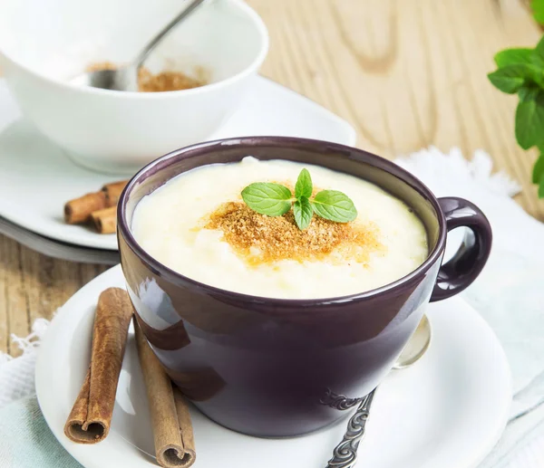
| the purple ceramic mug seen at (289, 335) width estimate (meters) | 0.117 |
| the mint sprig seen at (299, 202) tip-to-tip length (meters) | 0.041 |
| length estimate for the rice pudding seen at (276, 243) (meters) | 0.101 |
